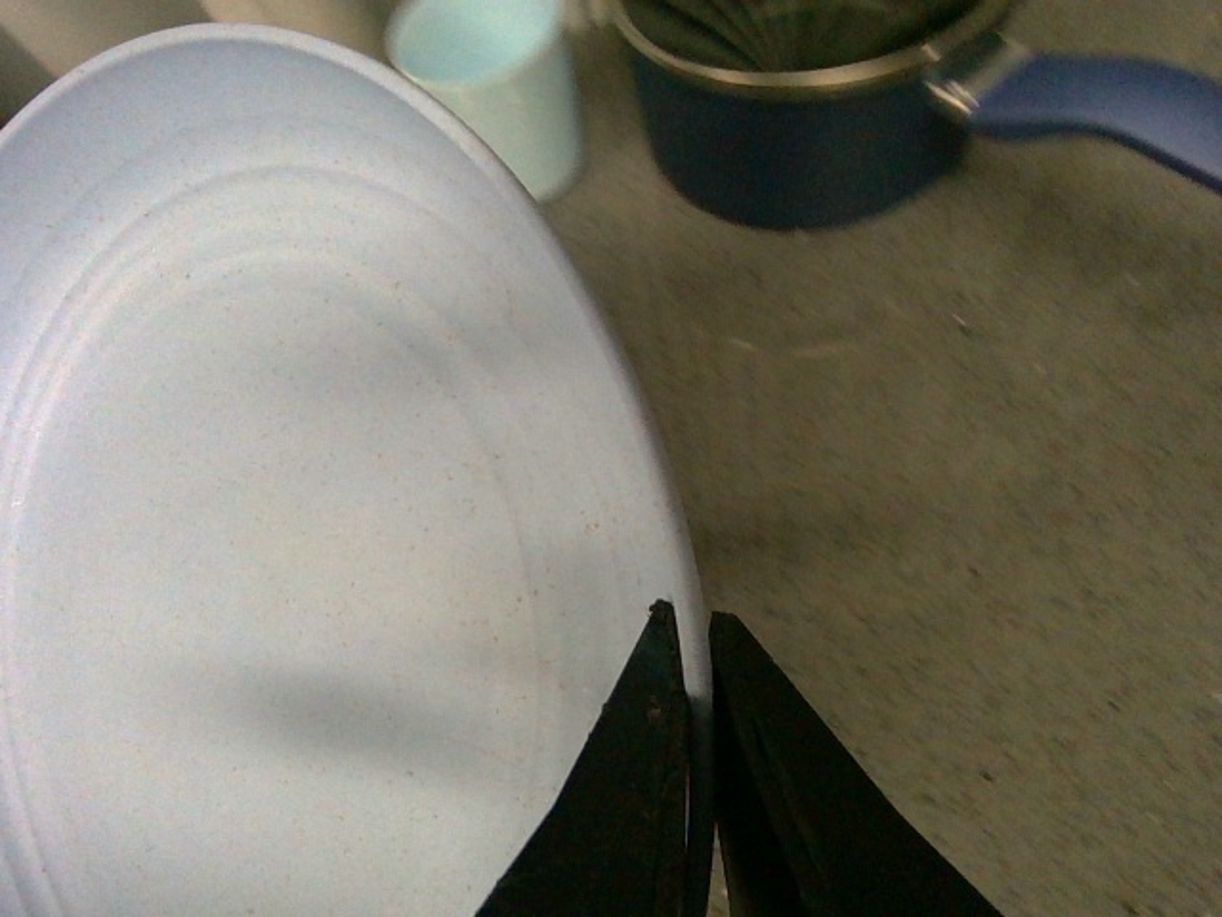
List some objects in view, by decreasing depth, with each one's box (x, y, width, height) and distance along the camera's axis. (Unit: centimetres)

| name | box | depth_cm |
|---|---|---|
| light blue cup | [386, 0, 196, 201] | 34.7 |
| dark blue saucepan | [613, 0, 609, 227] | 29.0 |

